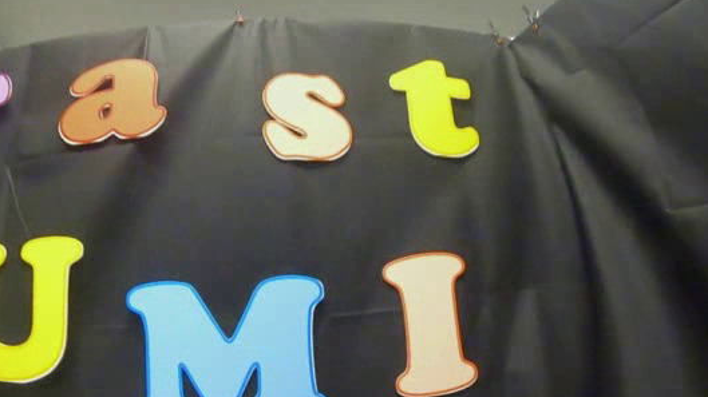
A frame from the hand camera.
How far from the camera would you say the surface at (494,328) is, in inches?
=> 31.3 inches
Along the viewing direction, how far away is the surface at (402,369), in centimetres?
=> 73.0 centimetres
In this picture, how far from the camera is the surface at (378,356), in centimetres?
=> 73.1 centimetres
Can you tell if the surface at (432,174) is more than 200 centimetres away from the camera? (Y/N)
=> N
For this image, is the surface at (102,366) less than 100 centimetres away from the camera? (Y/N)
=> Y
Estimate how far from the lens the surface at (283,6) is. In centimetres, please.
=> 205.1 centimetres
